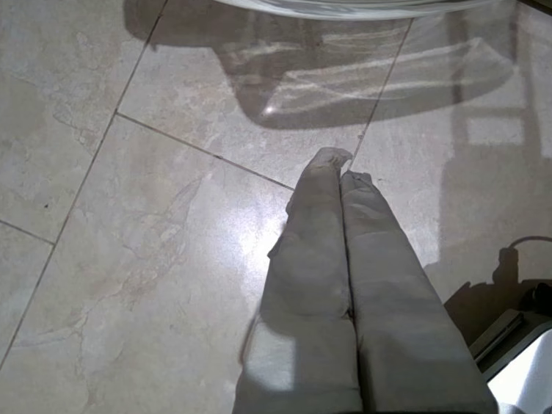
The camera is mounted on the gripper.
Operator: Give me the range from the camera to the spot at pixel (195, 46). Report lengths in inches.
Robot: 25.7 in
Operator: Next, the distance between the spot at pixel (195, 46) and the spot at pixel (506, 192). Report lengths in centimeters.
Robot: 47.6 cm
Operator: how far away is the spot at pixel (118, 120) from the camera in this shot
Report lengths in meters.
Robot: 0.648 m
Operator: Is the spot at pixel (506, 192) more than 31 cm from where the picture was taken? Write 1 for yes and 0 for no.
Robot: 1
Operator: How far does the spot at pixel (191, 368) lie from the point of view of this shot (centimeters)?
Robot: 63.7 cm
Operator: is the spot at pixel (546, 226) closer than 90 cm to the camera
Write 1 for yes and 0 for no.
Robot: 1
